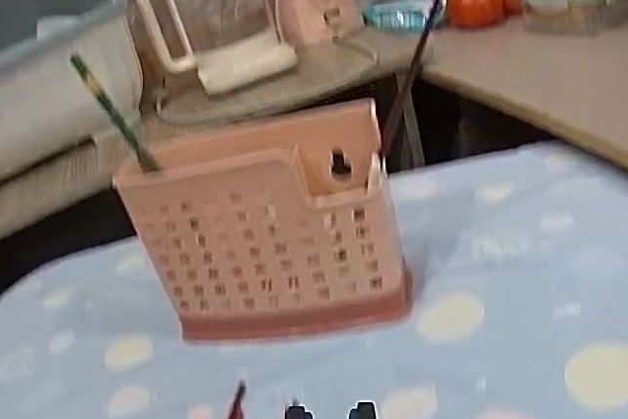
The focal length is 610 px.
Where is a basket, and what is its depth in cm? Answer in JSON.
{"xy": [259, 243], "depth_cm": 42.0}
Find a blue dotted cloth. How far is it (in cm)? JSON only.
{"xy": [610, 389], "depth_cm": 33.8}
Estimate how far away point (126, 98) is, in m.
0.806
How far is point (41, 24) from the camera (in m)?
0.830
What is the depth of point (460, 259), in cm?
48.4
